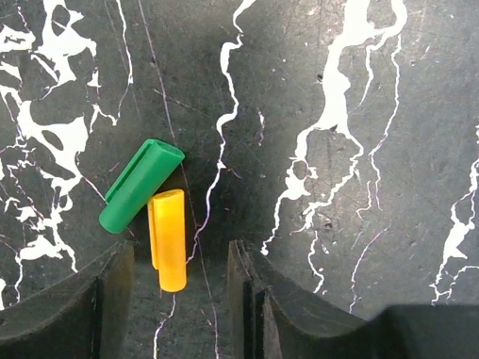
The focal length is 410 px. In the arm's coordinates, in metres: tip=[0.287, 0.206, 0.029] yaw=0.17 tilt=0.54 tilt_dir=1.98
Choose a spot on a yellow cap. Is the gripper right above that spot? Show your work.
Yellow cap: at (167, 203)
Spot straight below the gripper: (183, 238)
Error right in the picture ≈ -0.006 m
Error up in the picture ≈ 0.015 m
Picture right, in the arm's axes = (cos(yaw), sin(yaw)) = (cos(0.17), sin(0.17)) = (0.986, 0.169)
Picture up, in the arm's axes = (-sin(yaw), cos(yaw)) = (-0.169, 0.986)
Move = error right × picture right + error up × picture up = -0.006 × (0.986, 0.169) + 0.015 × (-0.169, 0.986) = (-0.008, 0.014) m
Target = tip + move = (0.287, 0.206) + (-0.008, 0.014) = (0.279, 0.220) m
Distance to move = √((-0.008)² + 0.014²) = 0.016 m
Lined up (within 0.02 m)? 0.016 < 0.02, so yes
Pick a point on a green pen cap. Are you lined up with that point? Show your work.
Green pen cap: at (158, 157)
Spot straight below the gripper: (183, 238)
Error right in the picture ≈ -0.009 m
Error up in the picture ≈ 0.033 m
Picture right, in the arm's axes = (cos(yaw), sin(yaw)) = (cos(0.17), sin(0.17)) = (0.986, 0.169)
Picture up, in the arm's axes = (-sin(yaw), cos(yaw)) = (-0.169, 0.986)
Move = error right × picture right + error up × picture up = -0.009 × (0.986, 0.169) + 0.033 × (-0.169, 0.986) = (-0.014, 0.031) m
Target = tip + move = (0.287, 0.206) + (-0.014, 0.031) = (0.273, 0.237) m
Distance to move = √((-0.014)² + 0.031²) = 0.034 m
Lined up (within 0.02 m)? 0.034 ≥ 0.02, so no
